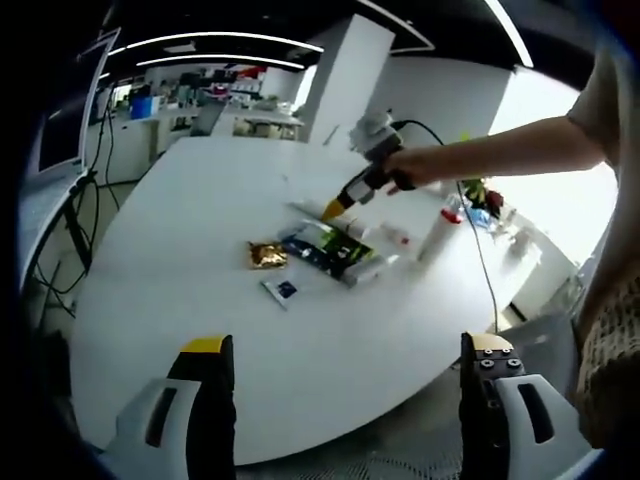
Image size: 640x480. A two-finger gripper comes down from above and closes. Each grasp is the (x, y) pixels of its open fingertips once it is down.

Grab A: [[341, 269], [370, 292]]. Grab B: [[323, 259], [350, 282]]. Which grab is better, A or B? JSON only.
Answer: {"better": "A", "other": "finger_hits_object"}

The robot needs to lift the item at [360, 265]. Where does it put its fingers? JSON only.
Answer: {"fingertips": [[353, 259], [367, 298]]}

